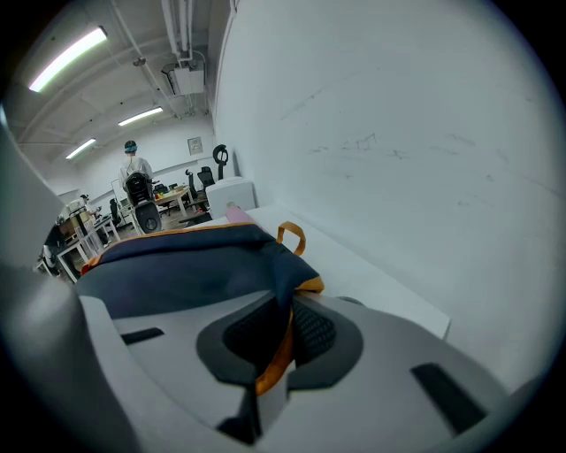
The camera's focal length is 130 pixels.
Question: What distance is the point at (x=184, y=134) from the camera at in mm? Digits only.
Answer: 3213

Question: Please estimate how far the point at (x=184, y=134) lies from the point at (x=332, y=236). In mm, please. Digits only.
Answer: 5177

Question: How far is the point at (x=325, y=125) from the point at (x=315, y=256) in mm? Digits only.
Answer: 259

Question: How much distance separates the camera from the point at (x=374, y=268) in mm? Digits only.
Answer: 199

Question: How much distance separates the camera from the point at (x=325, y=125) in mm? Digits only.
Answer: 219

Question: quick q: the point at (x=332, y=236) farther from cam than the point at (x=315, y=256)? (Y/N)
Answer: Y

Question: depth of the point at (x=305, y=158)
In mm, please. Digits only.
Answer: 306

